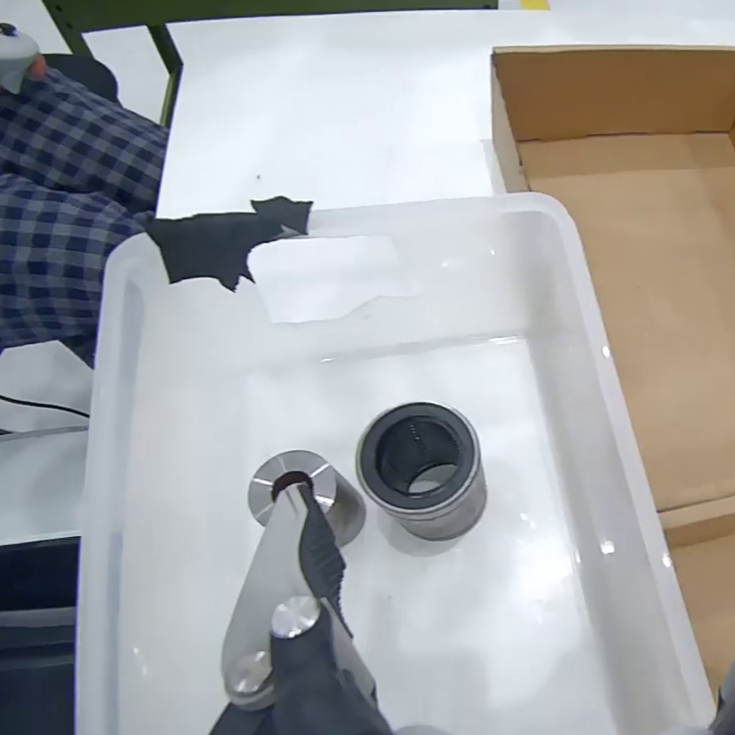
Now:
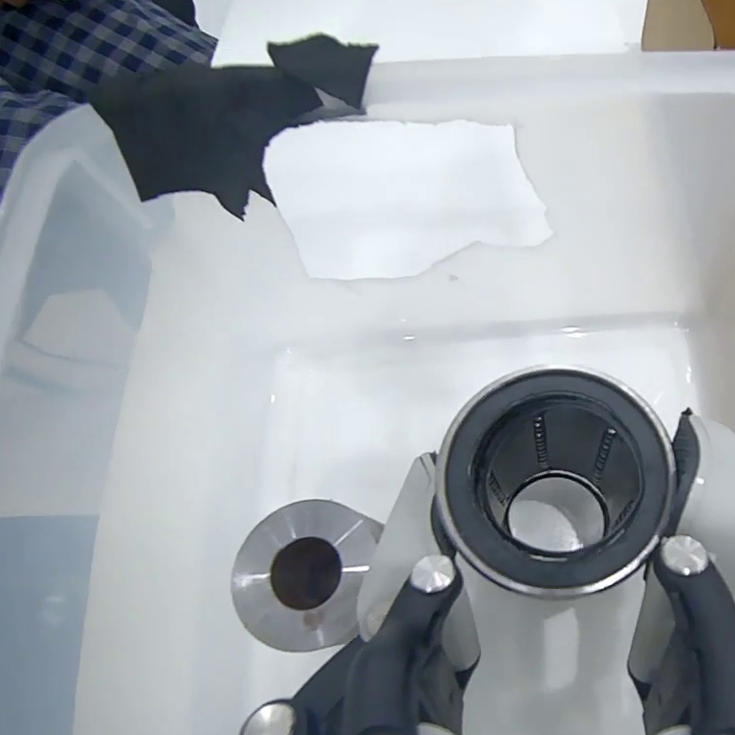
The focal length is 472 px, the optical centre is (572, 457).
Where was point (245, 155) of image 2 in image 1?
[237, 257]
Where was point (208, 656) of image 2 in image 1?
[219, 571]
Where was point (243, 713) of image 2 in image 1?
[246, 606]
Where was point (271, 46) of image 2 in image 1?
[253, 202]
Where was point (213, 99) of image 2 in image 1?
[222, 231]
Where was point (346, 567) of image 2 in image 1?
[316, 484]
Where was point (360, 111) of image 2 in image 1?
[304, 233]
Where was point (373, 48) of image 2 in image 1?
[310, 203]
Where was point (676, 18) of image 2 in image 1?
[504, 135]
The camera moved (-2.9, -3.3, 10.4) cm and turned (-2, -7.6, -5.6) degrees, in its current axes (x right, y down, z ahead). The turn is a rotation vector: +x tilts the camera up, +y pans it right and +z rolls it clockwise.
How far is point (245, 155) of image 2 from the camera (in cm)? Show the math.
In image 1: (237, 257)
Lens distortion: too large to triangulate
Depth by eye ≈ 11.2 cm
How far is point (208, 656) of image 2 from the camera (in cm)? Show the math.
In image 1: (219, 571)
Lens distortion: too large to triangulate
Depth by eye ≈ 15.0 cm
